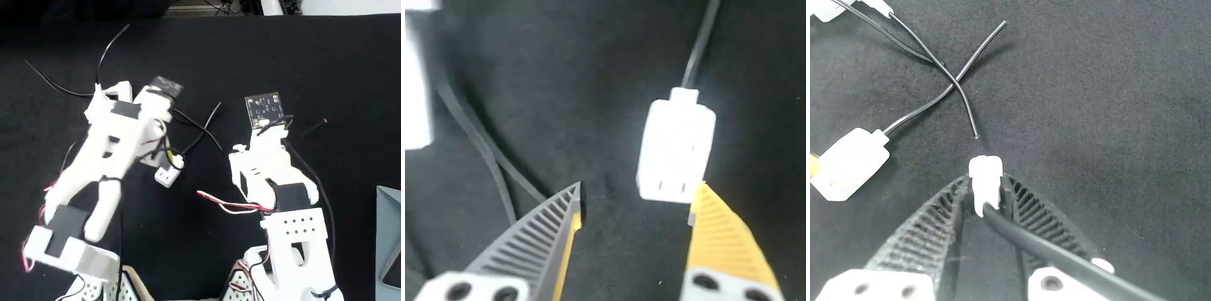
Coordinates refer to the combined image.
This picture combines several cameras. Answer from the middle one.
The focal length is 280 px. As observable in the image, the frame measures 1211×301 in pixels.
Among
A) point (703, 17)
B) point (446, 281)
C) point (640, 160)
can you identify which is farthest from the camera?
point (640, 160)

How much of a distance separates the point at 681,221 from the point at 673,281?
0.049 meters

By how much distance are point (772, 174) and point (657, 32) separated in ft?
0.336

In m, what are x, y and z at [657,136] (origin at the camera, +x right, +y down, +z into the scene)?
(0.027, -0.005, 0.130)

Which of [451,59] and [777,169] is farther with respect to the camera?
[777,169]

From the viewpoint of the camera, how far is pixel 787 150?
0.156 meters

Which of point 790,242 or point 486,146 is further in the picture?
point 790,242

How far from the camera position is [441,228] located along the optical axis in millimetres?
179

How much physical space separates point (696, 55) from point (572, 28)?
0.060 metres

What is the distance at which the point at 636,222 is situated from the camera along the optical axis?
175 millimetres

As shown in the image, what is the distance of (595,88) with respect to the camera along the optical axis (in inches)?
5.68

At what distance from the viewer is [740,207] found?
17.0 centimetres

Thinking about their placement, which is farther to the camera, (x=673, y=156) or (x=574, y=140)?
(x=574, y=140)

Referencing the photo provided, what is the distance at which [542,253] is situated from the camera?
88 mm

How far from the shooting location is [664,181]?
13.5 cm

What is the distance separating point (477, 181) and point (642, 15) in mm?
126

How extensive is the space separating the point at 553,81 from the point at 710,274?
0.109m

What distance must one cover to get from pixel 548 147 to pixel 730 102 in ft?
0.323

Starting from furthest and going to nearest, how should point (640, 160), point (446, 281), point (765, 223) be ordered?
point (765, 223) > point (640, 160) > point (446, 281)

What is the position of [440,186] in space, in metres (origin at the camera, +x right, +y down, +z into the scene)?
(-0.093, 0.023, 0.168)

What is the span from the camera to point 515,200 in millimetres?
170

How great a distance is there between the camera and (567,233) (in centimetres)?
10.4

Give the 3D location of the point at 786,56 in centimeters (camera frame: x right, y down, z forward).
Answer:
(9.0, -4.4, 13.7)
